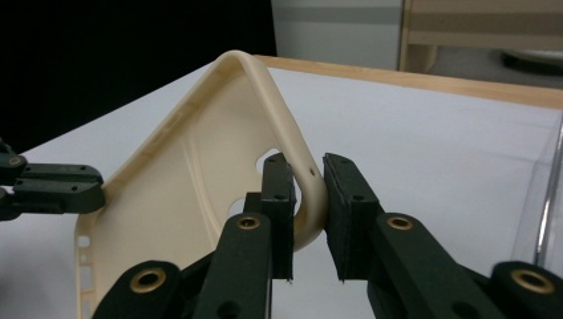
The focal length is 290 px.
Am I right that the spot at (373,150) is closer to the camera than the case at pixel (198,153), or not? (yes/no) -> no
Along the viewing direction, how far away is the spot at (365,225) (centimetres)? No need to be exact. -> 8 cm
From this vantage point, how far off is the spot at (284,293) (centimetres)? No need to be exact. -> 20 cm
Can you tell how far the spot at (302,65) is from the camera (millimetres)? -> 587 mm
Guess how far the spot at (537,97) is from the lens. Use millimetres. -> 368 mm
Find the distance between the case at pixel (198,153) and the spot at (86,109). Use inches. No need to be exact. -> 43 in
